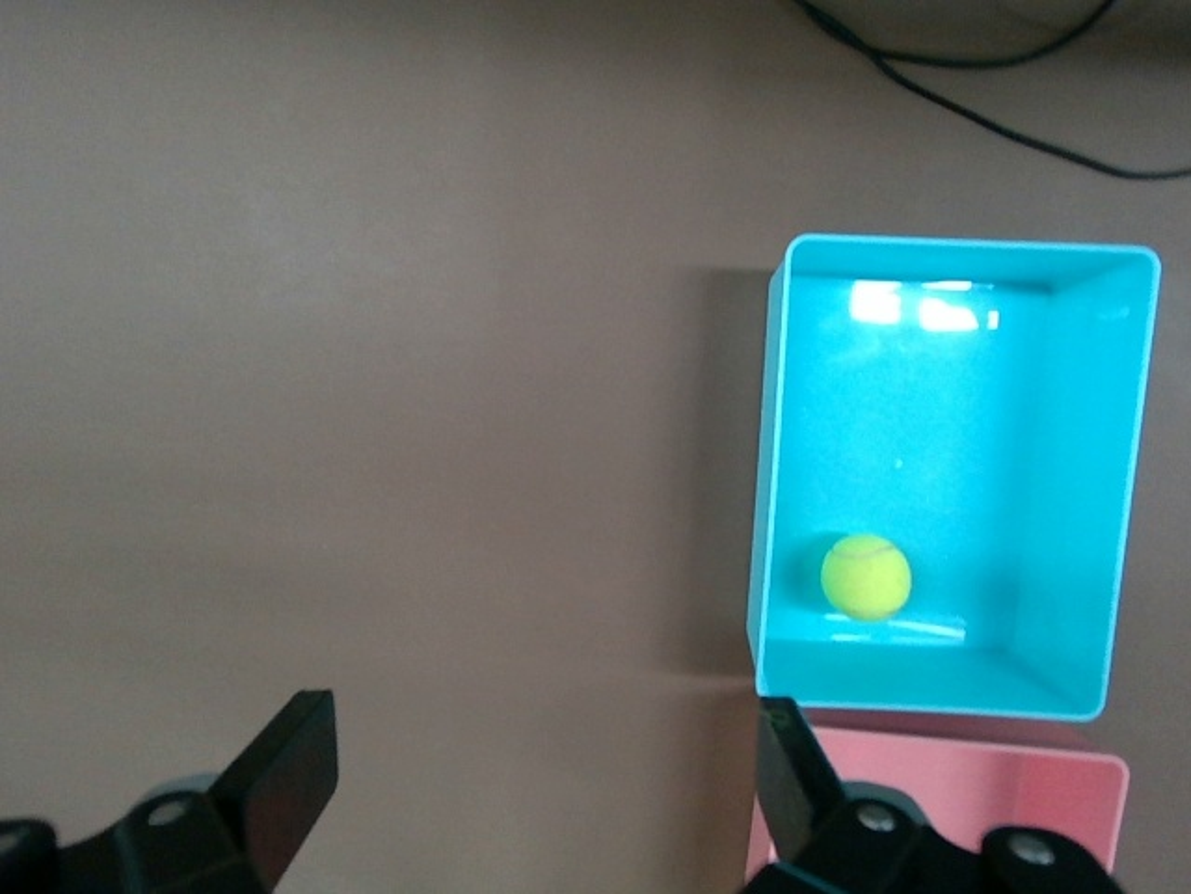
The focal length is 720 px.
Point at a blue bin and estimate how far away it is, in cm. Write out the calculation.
Position in the image: (767, 466)
Edges: (938, 713), (966, 240)
Span in pixels = √((966 − 938)² + (713 − 240)²) = 474 px
True span ≈ 31.8 cm
Distance = focal length × true span ÷ span in pixels = 720 × 31.8 ÷ 474 = 48.3 cm
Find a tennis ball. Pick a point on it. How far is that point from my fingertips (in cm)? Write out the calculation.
Where the fingertips would meet: pixel (552, 712), depth ≈ 16.4 cm
Tennis ball: pixel (866, 576), depth ≈ 53.2 cm
Forward = object depth − fingertip depth = 53.2 − 16.4 = 36.8 cm
Right of the fingertips ≈ 20.8 cm
Down from the fingertips ≈ 3.4 cm
Straight-line distance = √(forward² + right² + down²) = √(36.8² + 20.8² + 3.4²) = 42.4 cm
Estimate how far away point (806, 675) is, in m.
0.533
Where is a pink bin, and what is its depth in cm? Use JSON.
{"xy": [968, 799], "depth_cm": 60.0}
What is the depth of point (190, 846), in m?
0.099
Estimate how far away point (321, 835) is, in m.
0.628
